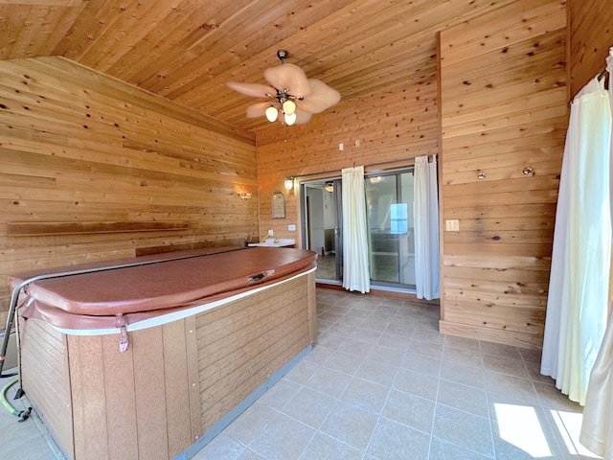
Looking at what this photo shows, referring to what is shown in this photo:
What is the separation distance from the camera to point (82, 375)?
1025 millimetres

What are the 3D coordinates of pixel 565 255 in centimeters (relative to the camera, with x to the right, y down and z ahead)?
(183, 18, 169)

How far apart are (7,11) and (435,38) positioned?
12.4 ft

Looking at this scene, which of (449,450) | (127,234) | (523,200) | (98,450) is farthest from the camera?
(127,234)

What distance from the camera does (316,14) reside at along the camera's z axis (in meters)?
2.23

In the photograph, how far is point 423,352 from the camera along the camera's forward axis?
90.3 inches

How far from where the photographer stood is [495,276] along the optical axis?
94.2 inches

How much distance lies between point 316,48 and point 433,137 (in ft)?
6.51

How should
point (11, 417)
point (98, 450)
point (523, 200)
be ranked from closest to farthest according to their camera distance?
point (98, 450)
point (11, 417)
point (523, 200)

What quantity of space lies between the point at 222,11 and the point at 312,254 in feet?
7.75

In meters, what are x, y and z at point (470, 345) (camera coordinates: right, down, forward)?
(1.62, 1.14, 2.38)

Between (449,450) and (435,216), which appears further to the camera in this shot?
(435,216)

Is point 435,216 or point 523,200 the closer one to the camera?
point 523,200

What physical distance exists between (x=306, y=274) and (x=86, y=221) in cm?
269

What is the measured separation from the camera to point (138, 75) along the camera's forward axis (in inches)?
120

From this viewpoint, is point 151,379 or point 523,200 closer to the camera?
point 151,379

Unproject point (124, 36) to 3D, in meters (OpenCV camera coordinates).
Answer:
(-1.84, -1.94, 2.42)

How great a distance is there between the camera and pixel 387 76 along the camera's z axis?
3.28 m

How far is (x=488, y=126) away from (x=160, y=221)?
422 centimetres

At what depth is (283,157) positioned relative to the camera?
4922mm

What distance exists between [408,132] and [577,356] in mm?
3061

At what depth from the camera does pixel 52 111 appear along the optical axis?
8.52 ft

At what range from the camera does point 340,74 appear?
319 cm
